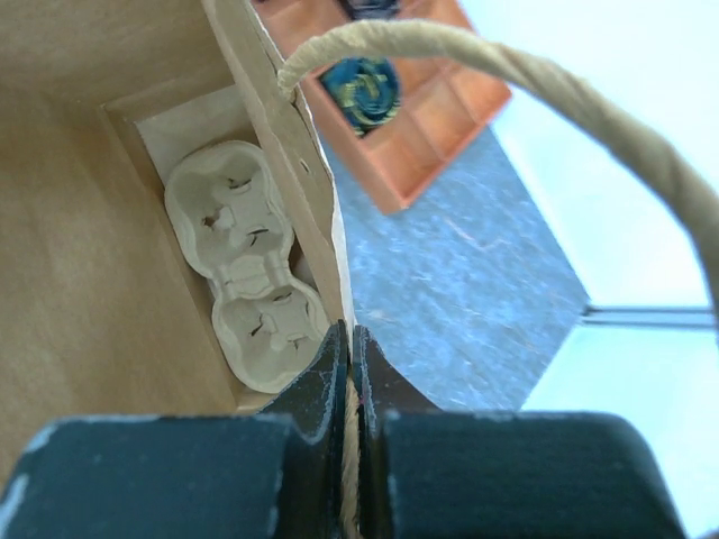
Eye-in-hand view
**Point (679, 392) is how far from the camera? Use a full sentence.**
Point (679, 392) appears at a camera distance of 555 millimeters.

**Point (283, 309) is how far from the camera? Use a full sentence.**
Point (283, 309) appears at a camera distance of 362 millimeters.

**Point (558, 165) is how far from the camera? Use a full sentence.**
Point (558, 165) appears at a camera distance of 636 millimeters.

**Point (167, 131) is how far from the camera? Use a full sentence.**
Point (167, 131) appears at a camera distance of 333 millimeters.

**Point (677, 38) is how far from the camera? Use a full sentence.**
Point (677, 38) appears at a camera distance of 448 millimeters.

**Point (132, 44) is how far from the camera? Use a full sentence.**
Point (132, 44) appears at a camera distance of 227 millimeters.

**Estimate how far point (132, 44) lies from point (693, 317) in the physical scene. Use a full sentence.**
As the crow flies, point (693, 317) to point (132, 44) is 736 millimeters.

